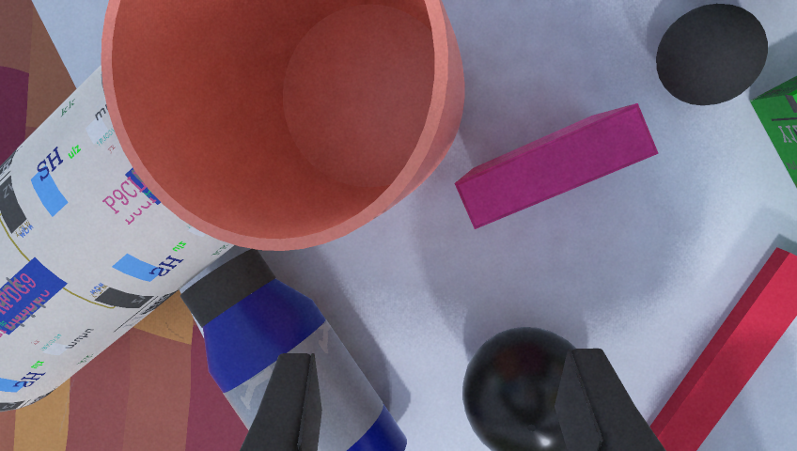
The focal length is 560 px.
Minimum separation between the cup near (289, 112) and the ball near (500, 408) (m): 0.05
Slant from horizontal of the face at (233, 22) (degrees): 88
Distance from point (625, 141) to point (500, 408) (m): 0.09
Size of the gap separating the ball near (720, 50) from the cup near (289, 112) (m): 0.06
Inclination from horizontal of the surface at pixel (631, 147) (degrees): 0
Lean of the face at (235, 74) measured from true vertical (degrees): 3
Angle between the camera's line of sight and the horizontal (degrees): 76
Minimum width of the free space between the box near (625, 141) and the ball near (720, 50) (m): 0.02
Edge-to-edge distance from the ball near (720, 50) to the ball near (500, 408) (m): 0.08
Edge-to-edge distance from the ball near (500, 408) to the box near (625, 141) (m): 0.04
